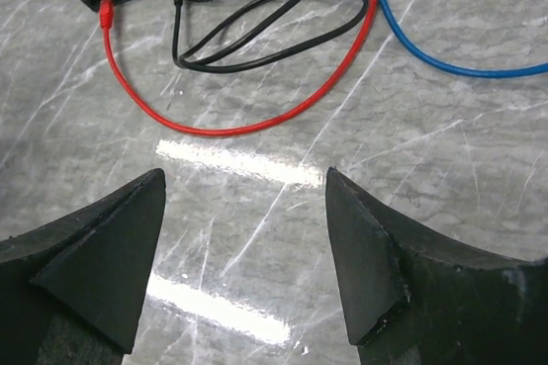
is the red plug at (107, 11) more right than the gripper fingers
no
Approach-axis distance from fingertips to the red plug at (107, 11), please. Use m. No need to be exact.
0.28 meters
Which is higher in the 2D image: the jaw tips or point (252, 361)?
the jaw tips
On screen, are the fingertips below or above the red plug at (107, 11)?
below
